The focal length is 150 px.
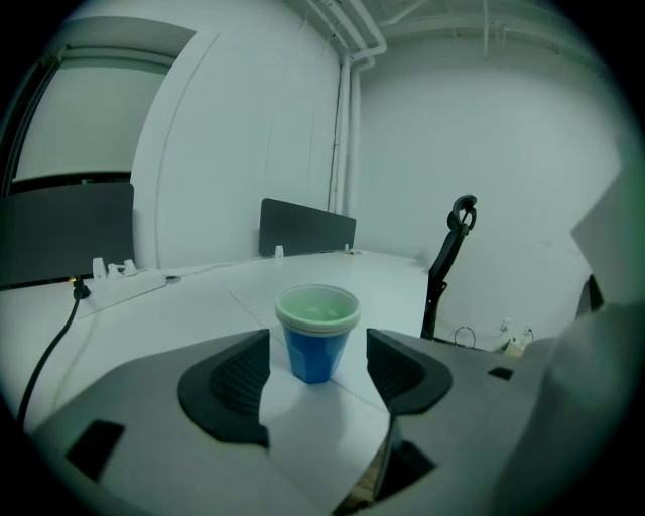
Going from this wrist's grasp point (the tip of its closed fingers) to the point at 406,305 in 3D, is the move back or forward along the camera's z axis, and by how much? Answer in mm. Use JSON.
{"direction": "forward", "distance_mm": 197}

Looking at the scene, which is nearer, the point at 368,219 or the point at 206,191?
the point at 206,191

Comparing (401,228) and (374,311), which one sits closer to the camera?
(374,311)

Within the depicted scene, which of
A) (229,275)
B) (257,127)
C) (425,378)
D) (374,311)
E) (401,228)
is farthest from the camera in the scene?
(401,228)

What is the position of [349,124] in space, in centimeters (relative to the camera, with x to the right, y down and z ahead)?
(25.3, -121.3, 111.9)

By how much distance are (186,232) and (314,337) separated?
60.9 centimetres

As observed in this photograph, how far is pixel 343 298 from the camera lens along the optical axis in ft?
0.45

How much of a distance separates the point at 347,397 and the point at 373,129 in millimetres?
1687

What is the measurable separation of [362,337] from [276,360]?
0.401 ft

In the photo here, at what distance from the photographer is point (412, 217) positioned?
1.07 metres

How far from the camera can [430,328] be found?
26.70 inches

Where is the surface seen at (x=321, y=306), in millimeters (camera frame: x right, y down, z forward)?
(1, 48, 143)

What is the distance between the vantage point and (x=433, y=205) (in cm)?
97.6

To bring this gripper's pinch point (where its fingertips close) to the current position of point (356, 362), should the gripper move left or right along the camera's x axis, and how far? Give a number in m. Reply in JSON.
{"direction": "right", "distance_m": 0.033}

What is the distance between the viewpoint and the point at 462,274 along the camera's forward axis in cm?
93.7

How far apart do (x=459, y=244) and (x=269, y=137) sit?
974 mm

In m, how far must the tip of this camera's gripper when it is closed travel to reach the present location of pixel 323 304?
0.04

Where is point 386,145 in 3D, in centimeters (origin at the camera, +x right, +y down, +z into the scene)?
(55.7, -95.7, 107.6)

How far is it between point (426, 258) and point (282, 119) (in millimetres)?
1337

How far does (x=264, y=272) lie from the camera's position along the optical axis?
1.493ft

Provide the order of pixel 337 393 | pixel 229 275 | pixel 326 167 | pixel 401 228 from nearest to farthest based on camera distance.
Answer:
pixel 337 393 → pixel 229 275 → pixel 326 167 → pixel 401 228

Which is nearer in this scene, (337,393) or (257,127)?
(337,393)

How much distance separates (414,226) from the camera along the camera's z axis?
1072 mm

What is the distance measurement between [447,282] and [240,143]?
160.8 centimetres

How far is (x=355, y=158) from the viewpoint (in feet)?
3.76

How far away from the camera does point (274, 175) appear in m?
0.70

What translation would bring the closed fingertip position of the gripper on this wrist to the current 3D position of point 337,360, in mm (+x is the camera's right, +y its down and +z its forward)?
(7, 43, 15)
